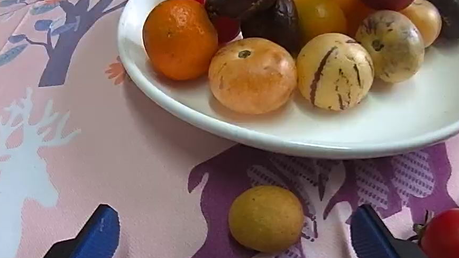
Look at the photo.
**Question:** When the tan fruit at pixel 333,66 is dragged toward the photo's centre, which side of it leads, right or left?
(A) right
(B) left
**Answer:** B

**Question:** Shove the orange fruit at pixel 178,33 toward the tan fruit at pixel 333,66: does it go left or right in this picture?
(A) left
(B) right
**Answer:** B

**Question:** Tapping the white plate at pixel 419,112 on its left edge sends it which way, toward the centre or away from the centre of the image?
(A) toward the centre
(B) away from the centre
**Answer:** B

